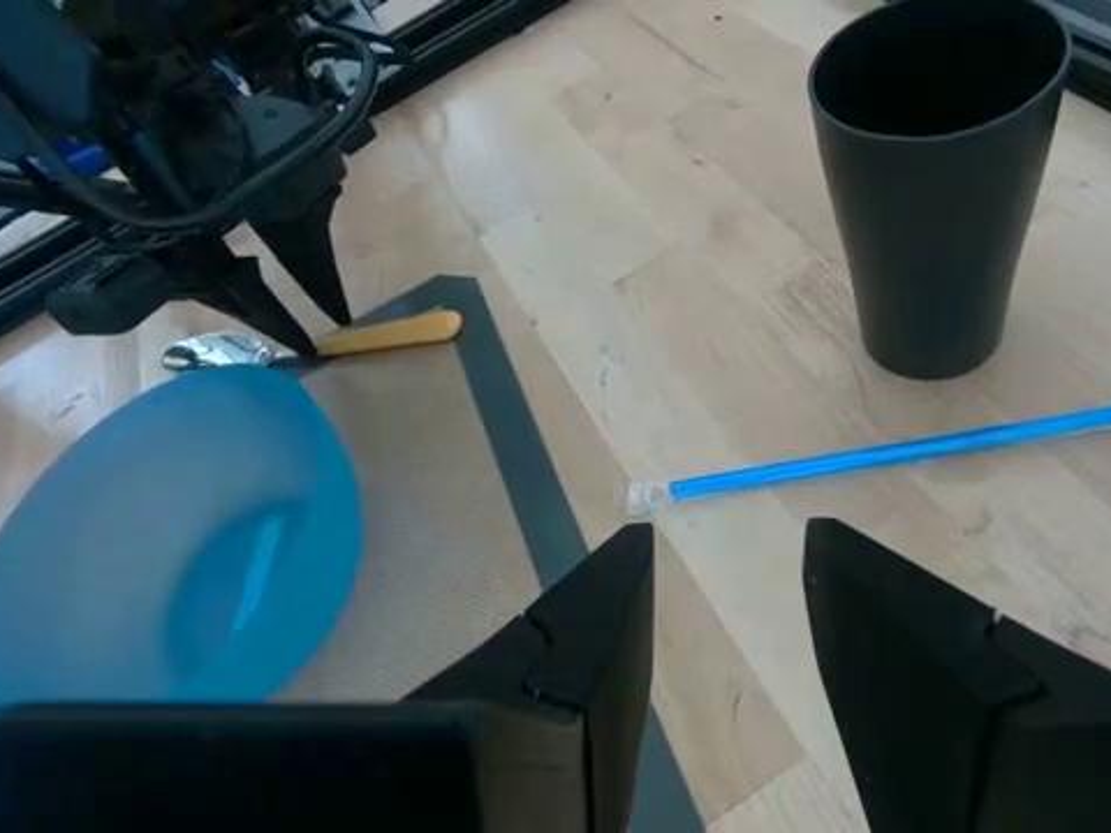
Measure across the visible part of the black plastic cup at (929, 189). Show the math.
True size ≈ 6.4 cm
Endpoints: (829, 189), (1035, 189)
Apparent size = 1035 − 829 = 206 px
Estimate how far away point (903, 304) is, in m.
0.281
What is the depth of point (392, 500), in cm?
36.6
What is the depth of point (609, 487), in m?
0.334
